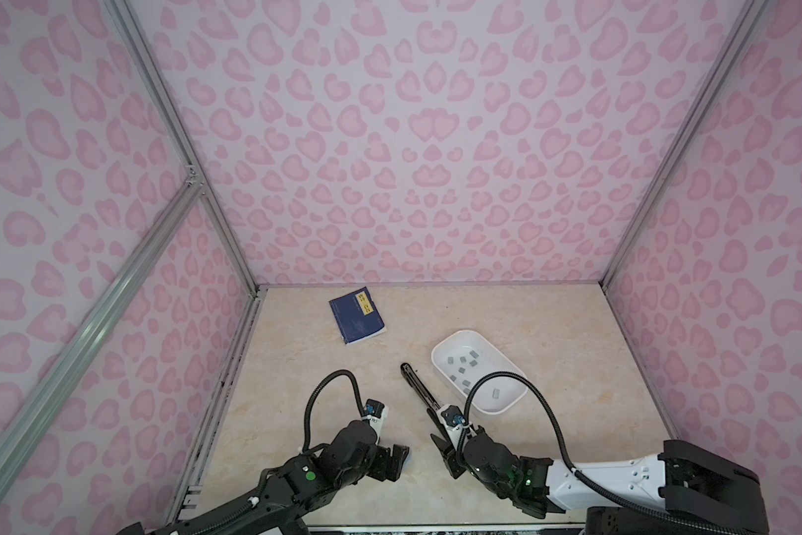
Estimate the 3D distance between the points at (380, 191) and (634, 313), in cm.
84.8
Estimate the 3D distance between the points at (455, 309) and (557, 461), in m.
0.637
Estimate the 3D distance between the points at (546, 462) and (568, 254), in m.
0.771
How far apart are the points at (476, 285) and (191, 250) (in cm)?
83.9
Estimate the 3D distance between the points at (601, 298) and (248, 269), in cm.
115.5
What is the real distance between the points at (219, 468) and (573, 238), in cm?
114.4
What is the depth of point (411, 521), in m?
0.794
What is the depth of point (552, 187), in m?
1.009
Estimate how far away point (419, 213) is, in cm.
106.9
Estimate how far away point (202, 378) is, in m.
1.001
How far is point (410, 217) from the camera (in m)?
1.075
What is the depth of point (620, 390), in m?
0.984
